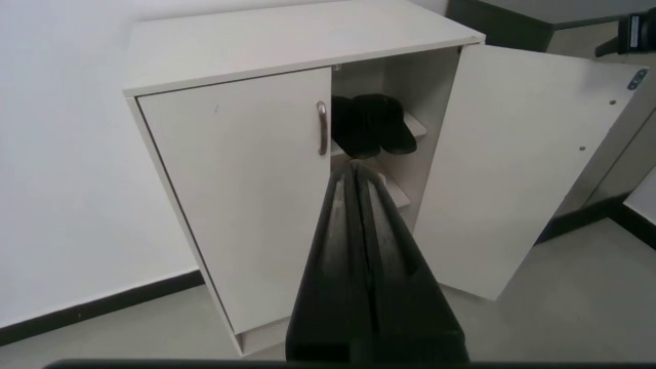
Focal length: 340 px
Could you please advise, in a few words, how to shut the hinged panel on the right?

Push its outer edge gently

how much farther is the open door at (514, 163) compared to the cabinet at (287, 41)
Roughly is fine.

about 138 millimetres

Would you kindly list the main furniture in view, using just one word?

Cabinet

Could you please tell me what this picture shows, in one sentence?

A white cabinet stands against a wall with its right door open, showing a black item on a shelf inside, while a dark gripper reaches in from the bottom of the view.

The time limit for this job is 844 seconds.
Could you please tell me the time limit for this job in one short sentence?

The time limit is 844 seconds.

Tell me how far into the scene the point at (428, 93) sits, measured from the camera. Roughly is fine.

about 667 millimetres

